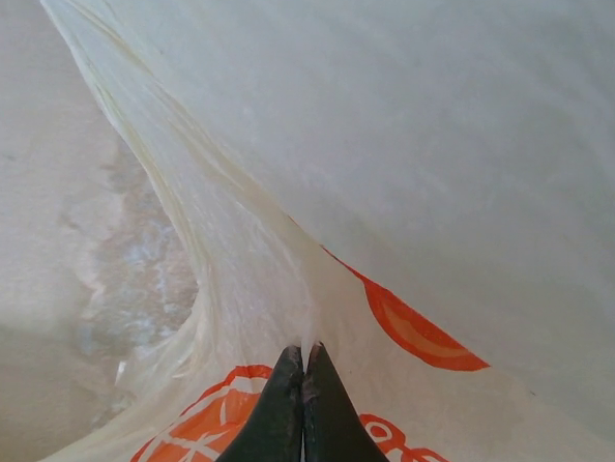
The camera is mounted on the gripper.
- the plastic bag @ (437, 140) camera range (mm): 159
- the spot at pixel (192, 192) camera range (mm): 153
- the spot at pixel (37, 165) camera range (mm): 159
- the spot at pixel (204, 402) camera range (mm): 146
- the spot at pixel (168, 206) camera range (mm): 151
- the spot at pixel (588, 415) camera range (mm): 145
